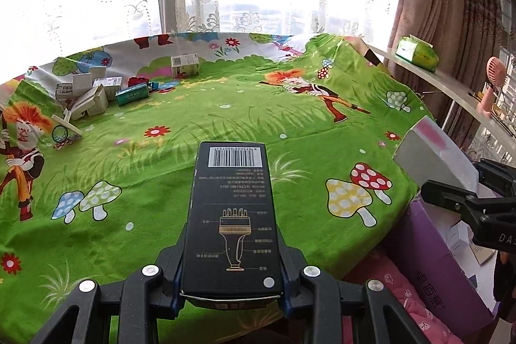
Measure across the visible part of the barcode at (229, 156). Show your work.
Real span ≈ 2.7 cm
Opposite edges: (209, 156), (261, 157)
Apparent span = √((261 - 209)² + (157 - 156)²) = 52 px
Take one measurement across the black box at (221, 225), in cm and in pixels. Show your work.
Real span ≈ 3.7 cm
Opposite edges: (186, 225), (275, 225)
Apparent span = 275 - 186 = 89 px
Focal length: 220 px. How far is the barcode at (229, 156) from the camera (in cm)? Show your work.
Depth = focal length × real span / apparent span = 220 × 2.7 / 52 = 11.4 cm
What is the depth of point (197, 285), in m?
0.072
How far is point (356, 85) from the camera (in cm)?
40.3
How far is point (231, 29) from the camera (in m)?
0.595
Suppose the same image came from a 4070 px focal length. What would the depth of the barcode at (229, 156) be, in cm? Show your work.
Depth = focal length × real span / apparent span = 4070 × 2.7 / 52 = 211.3 cm
